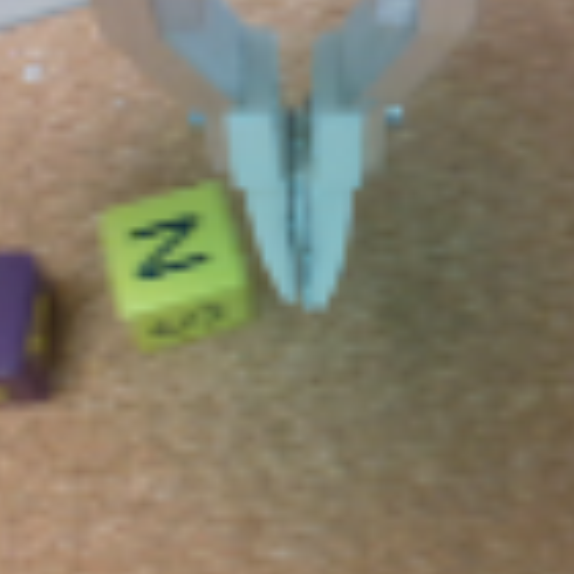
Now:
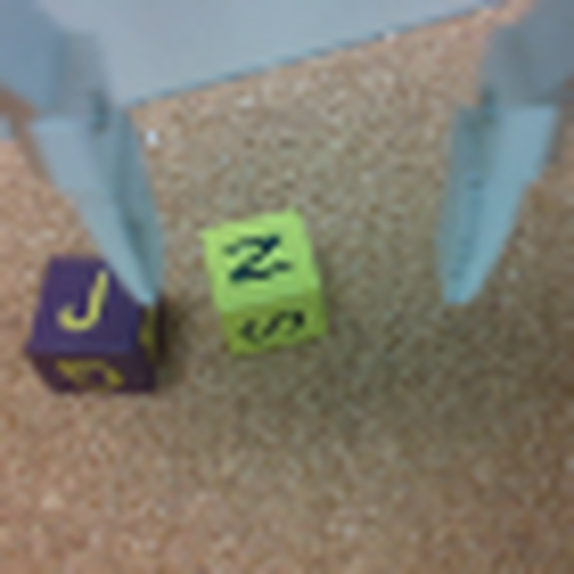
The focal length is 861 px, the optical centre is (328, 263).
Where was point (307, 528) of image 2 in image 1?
[235, 556]
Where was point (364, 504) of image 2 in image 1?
[299, 524]
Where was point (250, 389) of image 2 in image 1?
[162, 392]
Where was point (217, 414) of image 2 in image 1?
[125, 423]
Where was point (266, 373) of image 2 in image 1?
[181, 371]
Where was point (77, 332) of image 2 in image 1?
out of view
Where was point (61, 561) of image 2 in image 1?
out of view
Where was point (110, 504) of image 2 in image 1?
[1, 539]
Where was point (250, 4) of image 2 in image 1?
out of view
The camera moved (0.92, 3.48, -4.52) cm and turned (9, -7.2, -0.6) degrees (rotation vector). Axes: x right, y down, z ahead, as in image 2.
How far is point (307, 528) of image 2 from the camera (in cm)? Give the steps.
Same point in image 1: (235, 556)
Lens distortion: small
Without the rotation = (235, 556) rotated by (-9, 7.2, 0.6) degrees = (337, 714)
Disparity in y = 714 − 528 = 186 px
Pixels from centre = 714 − 263 = 451 px
Depth = (focal length × move down − pixels from centre × move ahead) / disparity = (861 × 3.48 − 451 × (-4.52)) / 186 = (2996.28 − (-2038.52)) / 186 = 5034.8 / 186 = 27.1 cm
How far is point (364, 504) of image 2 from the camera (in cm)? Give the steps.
Same point in image 1: (299, 524)
Lens distortion: small
Without the rotation = (299, 524) rotated by (-9, 7.2, 0.6) degrees = (406, 682)
Disparity in y = 682 − 504 = 178 px
Pixels from centre = 682 − 263 = 419 px
Depth = (focal length × move down − pixels from centre × move ahead) / disparity = (861 × 3.48 − 419 × (-4.52)) / 178 = (2996.28 − (-1893.88)) / 178 = 4890.16 / 178 = 27.5 cm
